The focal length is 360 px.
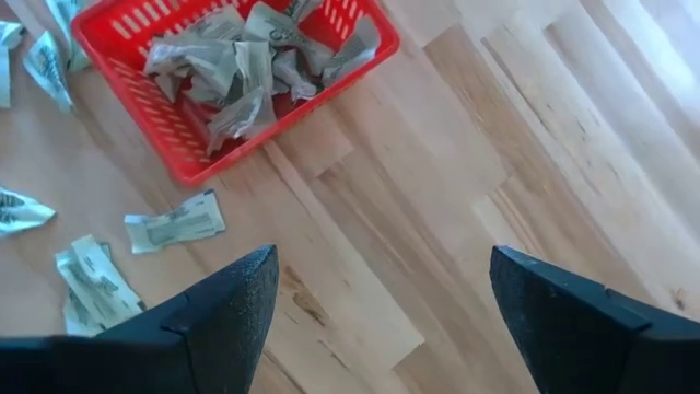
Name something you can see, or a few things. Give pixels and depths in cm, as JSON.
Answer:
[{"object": "basket", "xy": [235, 59], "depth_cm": 22.7}]

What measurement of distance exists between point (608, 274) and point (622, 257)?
0.02 m

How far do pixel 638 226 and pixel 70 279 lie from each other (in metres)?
0.41

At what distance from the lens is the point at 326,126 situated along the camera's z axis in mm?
260

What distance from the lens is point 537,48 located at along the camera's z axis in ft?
0.92

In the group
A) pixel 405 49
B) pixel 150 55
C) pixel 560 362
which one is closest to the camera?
pixel 560 362

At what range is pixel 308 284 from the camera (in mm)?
253

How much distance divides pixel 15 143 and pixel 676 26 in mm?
509

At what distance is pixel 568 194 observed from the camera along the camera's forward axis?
0.28m

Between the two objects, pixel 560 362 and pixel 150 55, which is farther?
pixel 150 55

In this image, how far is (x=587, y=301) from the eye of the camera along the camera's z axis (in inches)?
2.73

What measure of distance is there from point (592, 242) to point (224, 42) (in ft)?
1.01

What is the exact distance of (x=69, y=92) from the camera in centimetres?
24.0

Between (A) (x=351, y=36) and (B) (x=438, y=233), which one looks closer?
(A) (x=351, y=36)

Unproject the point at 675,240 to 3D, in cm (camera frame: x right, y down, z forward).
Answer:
(25.9, 3.4, 28.4)

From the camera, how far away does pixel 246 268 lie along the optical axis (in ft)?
0.29

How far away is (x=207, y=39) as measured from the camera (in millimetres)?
231

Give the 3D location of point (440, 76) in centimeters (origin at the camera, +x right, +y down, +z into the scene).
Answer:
(6.5, -9.3, 27.1)
